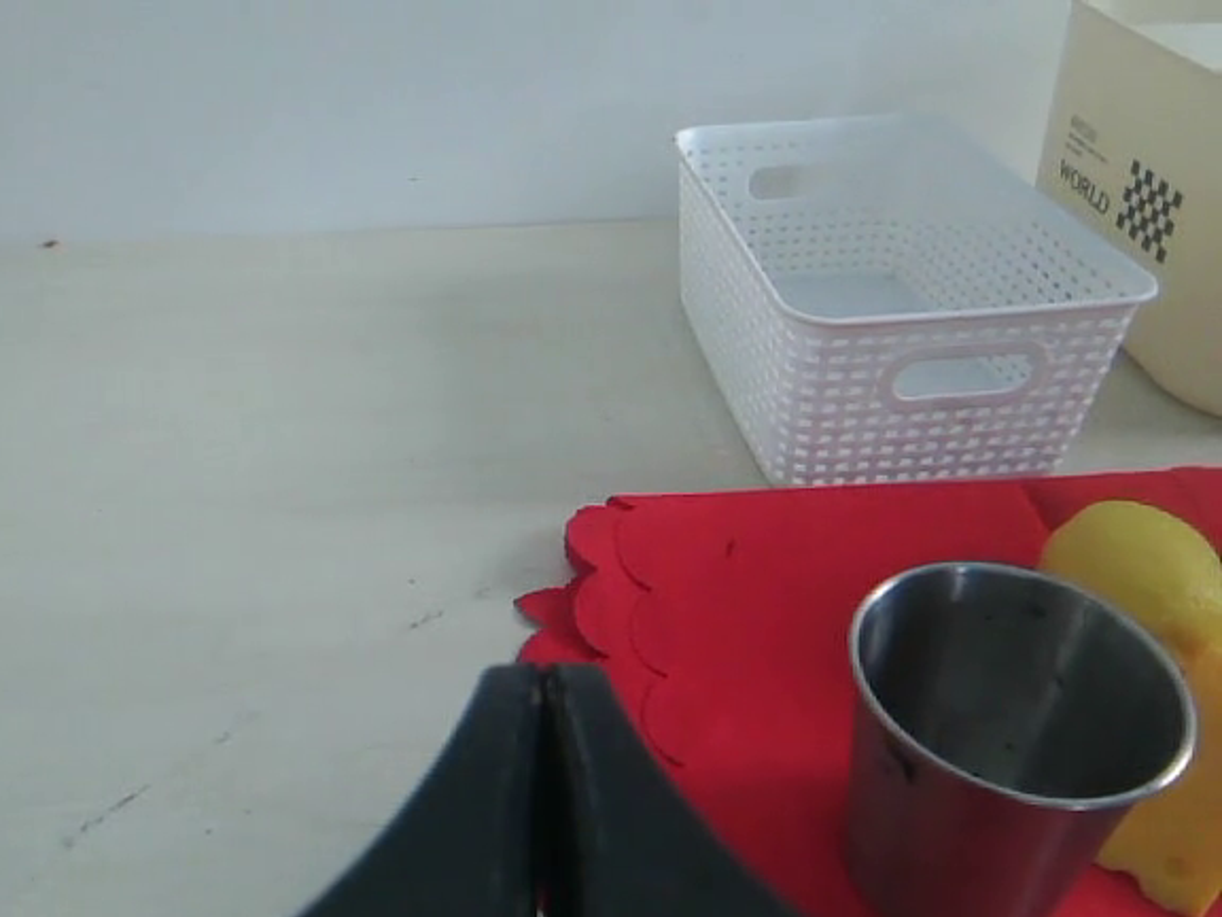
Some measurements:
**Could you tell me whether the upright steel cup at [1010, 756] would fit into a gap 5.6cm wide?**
Nope

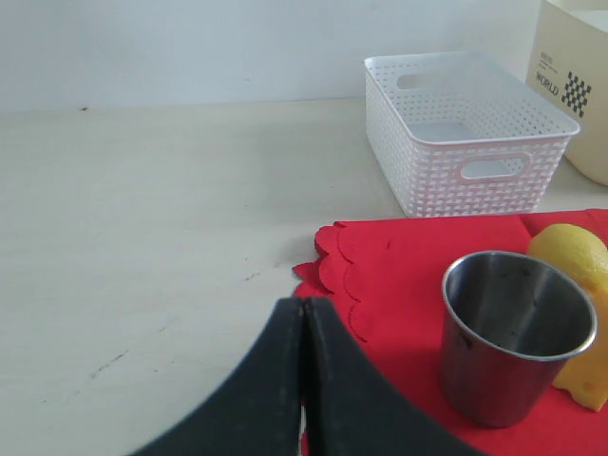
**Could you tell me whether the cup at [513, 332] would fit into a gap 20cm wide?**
Yep

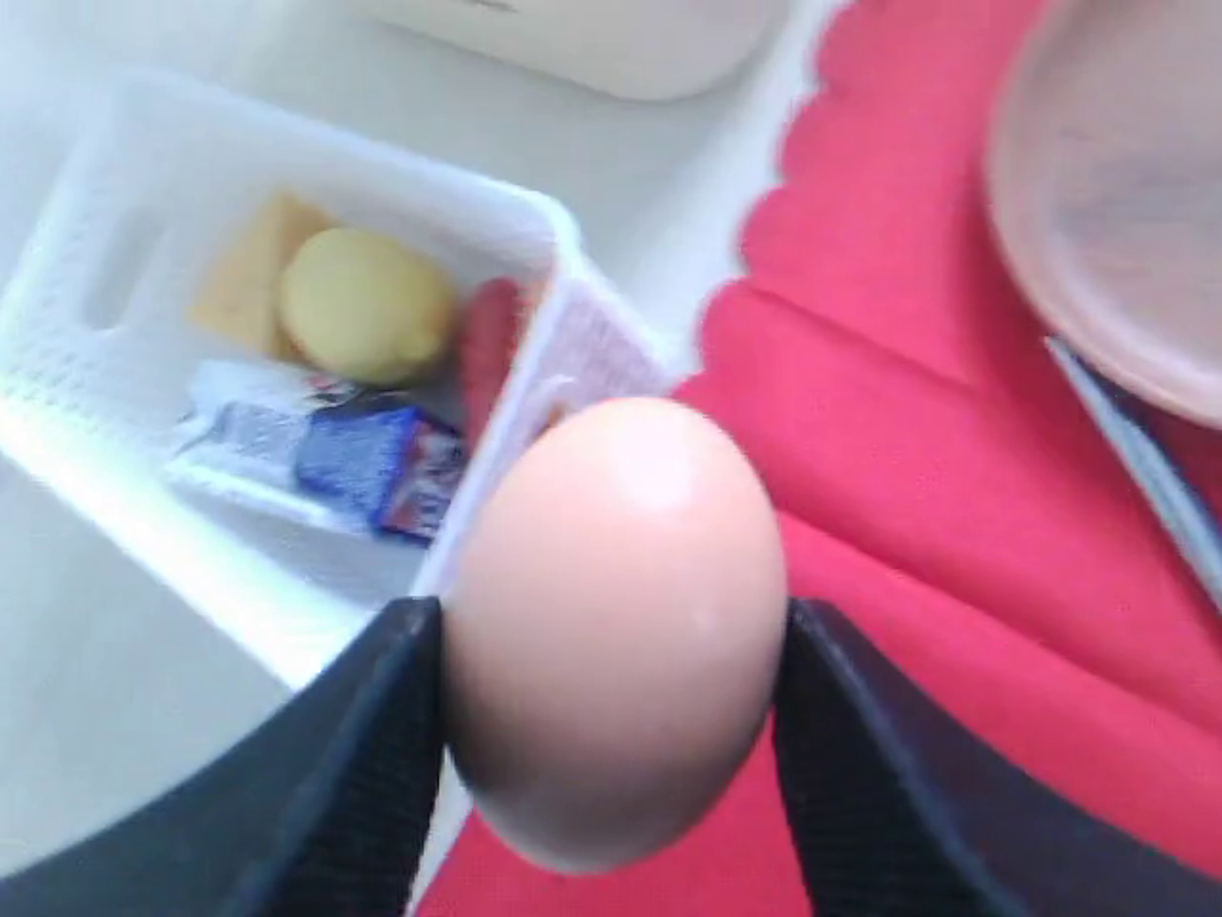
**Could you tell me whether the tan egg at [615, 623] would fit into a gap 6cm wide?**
Yep

